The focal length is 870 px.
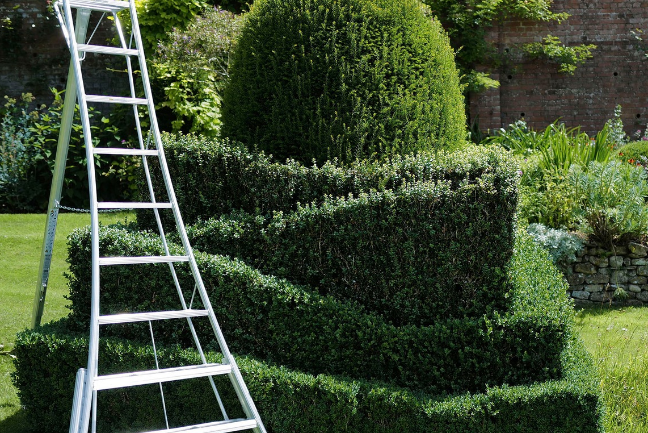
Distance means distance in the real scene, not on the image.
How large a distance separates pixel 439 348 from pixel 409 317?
366 millimetres

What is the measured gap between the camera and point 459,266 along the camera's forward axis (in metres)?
4.36

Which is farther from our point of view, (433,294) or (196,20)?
(196,20)

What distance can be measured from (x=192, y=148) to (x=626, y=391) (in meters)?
2.74

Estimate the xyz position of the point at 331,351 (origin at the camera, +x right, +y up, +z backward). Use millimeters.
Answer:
(42, -651, -4230)

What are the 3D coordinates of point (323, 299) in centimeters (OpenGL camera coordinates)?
(0, -40, -430)

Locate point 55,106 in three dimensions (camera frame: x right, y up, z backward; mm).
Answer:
(-3603, 1498, -12359)

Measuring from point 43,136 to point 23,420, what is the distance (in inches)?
287

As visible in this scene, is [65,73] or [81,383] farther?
[65,73]

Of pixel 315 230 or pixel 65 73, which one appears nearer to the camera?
pixel 315 230

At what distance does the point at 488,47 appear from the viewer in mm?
12092

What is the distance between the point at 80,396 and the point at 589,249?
5.13 metres

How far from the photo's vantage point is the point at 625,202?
737 cm

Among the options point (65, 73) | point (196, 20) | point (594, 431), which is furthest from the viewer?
point (65, 73)

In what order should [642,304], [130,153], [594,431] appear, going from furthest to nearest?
1. [642,304]
2. [130,153]
3. [594,431]

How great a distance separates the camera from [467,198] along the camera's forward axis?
431 centimetres

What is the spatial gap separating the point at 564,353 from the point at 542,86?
8.89m

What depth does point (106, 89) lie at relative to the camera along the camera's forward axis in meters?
12.5

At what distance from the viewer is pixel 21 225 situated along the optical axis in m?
9.49

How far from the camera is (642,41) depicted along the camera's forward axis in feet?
39.5

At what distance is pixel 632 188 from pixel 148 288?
4814mm

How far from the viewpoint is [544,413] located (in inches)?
139

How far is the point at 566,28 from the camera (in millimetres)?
12125
